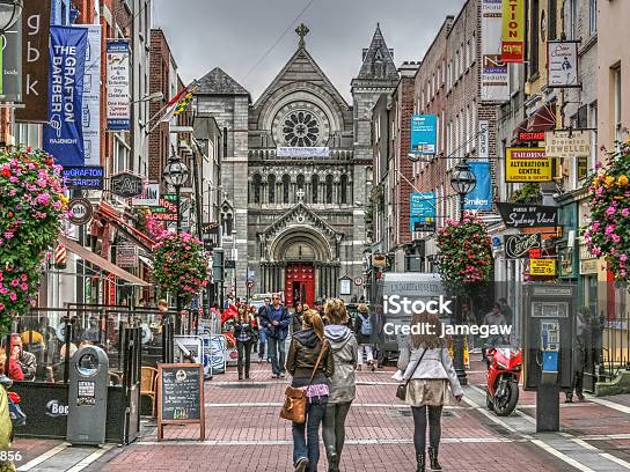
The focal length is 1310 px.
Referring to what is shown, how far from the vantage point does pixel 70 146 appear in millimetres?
26481

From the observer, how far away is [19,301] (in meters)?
14.7

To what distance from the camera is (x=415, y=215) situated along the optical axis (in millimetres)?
53280

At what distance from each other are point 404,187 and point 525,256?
3372 centimetres

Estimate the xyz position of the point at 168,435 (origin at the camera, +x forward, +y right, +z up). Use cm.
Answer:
(1771, -199, -271)

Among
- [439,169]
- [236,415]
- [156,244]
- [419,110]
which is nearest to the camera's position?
[236,415]

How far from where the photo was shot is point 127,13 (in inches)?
1760

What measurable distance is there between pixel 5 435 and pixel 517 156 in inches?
955

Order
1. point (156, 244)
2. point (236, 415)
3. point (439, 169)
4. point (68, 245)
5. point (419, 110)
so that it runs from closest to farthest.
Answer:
point (236, 415) → point (68, 245) → point (156, 244) → point (439, 169) → point (419, 110)

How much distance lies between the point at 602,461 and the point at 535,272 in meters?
18.3

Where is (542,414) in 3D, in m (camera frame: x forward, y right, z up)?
(17.51, 3.04, -2.39)

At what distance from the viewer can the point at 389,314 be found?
57.3ft

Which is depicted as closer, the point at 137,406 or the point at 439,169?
the point at 137,406

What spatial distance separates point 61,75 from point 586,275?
1304cm

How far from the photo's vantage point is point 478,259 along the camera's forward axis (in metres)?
32.1

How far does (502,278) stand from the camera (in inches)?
1764

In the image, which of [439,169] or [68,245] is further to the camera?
[439,169]

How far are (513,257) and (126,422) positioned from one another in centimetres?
2106

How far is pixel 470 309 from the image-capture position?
1720 cm

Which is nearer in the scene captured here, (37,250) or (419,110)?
(37,250)

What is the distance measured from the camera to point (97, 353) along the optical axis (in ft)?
53.7

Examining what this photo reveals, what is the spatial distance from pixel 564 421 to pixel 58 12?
52.3 feet

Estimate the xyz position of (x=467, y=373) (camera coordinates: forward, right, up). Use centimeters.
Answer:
(2987, 348, -313)
